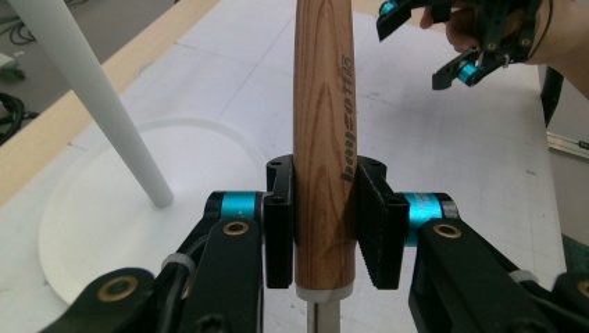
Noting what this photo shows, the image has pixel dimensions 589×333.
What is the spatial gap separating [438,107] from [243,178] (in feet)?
0.859

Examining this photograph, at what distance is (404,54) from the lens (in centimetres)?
44.1

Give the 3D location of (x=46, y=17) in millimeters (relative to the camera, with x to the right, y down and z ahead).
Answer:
(-105, -63, 127)

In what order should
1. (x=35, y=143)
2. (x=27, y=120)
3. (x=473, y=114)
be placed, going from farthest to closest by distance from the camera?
(x=27, y=120), (x=473, y=114), (x=35, y=143)

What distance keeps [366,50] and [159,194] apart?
348 mm

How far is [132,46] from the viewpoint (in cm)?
45.4

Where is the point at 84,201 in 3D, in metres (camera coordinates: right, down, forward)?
(-0.192, 0.033, 0.274)

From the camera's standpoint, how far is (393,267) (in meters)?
0.069

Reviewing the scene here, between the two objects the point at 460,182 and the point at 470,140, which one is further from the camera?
the point at 470,140

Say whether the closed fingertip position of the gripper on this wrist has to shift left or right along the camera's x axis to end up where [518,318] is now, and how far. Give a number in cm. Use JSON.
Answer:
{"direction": "right", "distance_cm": 2.1}

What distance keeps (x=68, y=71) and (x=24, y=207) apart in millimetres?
210

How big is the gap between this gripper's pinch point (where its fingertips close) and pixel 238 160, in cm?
20.8

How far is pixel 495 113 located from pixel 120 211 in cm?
43.9

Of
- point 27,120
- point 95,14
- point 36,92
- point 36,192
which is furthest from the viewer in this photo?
point 95,14

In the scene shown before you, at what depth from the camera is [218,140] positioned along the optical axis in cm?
32.2

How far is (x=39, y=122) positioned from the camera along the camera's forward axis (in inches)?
13.89

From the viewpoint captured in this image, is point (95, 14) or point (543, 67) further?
point (95, 14)

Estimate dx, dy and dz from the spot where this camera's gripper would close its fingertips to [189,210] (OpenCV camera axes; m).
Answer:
(-0.105, 0.034, 0.161)

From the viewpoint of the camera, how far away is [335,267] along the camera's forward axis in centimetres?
7.8

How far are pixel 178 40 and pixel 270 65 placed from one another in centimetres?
14.6

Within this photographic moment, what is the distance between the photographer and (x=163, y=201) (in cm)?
27.0

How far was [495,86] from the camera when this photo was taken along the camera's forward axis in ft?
1.336

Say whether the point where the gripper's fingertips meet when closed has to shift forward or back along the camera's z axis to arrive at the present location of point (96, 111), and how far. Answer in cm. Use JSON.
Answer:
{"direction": "forward", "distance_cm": 6.4}

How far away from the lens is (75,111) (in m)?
0.363

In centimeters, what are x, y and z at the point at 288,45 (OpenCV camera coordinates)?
(-0.7, -17.9, 44.4)

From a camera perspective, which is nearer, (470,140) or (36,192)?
(36,192)

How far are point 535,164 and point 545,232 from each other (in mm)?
86
